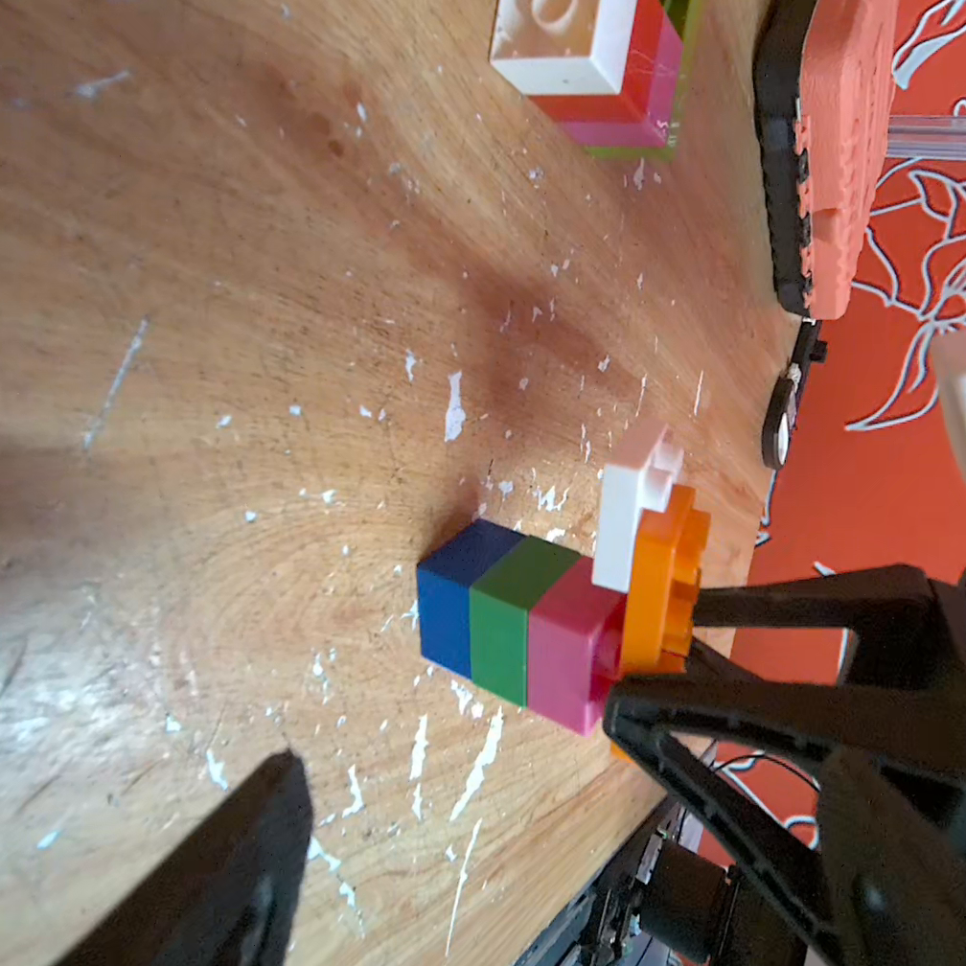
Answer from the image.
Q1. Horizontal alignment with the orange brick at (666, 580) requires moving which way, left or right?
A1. I'm going with right.

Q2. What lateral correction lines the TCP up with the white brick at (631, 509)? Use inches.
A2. For the white brick at (631, 509): 0.7 inches to the right.

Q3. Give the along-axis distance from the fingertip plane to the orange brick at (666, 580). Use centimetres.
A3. 6.2 centimetres ahead.

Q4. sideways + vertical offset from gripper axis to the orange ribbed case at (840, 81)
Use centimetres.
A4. To center the orange ribbed case at (840, 81) on the tool axis, the gripper moves 15.8 centimetres to the right and 8.2 centimetres up.

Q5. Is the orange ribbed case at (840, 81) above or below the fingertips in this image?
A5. The orange ribbed case at (840, 81) appears above the fingertips in the image.

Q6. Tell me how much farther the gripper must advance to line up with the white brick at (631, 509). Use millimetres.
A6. 66 millimetres or so.

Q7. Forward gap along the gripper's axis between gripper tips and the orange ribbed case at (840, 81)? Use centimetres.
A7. Roughly 34.2 centimetres.

